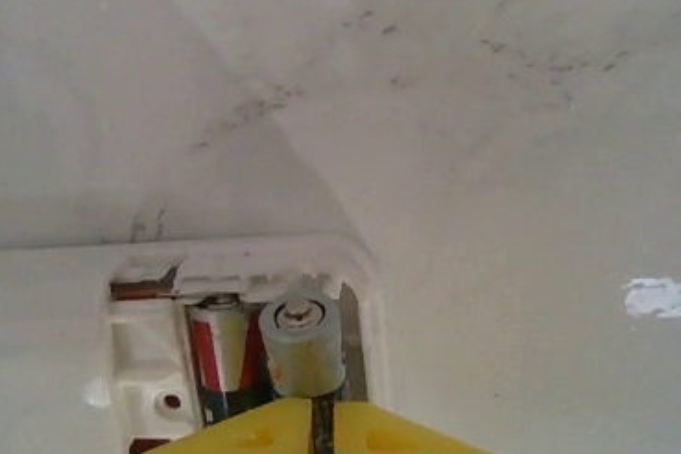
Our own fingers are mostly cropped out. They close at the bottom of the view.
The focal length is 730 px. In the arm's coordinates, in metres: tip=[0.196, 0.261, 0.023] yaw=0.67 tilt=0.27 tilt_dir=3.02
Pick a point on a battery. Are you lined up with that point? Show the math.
Battery: at (303, 347)
Spot straight below the gripper: (334, 400)
Gap right in the picture ≈ -0.002 m
Gap up in the picture ≈ 0.014 m
Picture right, in the arm's axes = (cos(yaw), sin(yaw)) = (cos(0.67), sin(0.67)) = (0.784, 0.621)
Picture up, in the arm's axes = (-sin(yaw), cos(yaw)) = (-0.621, 0.784)
Move = gap right × picture right + gap up × picture up = -0.002 × (0.784, 0.621) + 0.014 × (-0.621, 0.784) = (-0.010, 0.010) m
Goal = tip + move = (0.196, 0.261) + (-0.010, 0.010) = (0.186, 0.271) m
Length of the move = √((-0.010)² + 0.010²) = 0.014 m
Lined up (within 0.02 m)? 0.014 < 0.02, so yes
